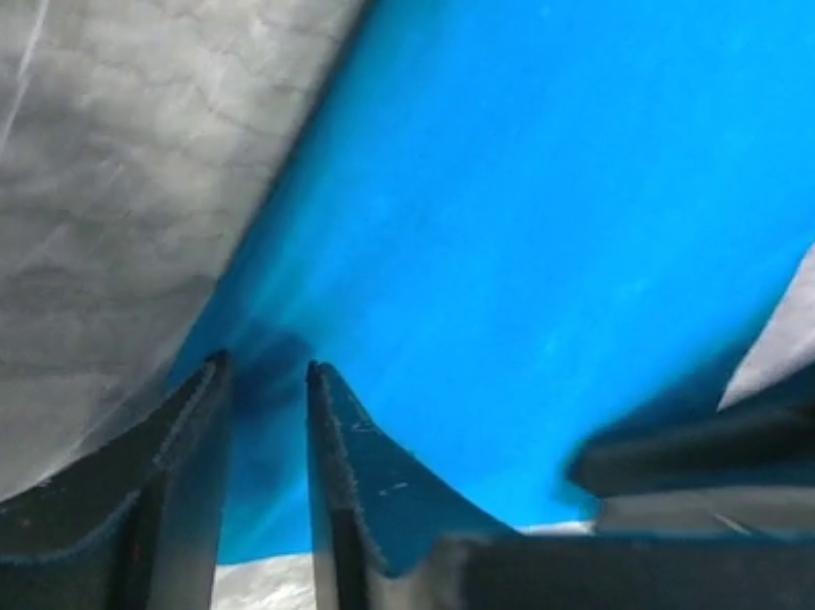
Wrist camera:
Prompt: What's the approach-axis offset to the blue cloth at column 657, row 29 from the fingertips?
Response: approximately 6.5 cm

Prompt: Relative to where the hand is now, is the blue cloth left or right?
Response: right

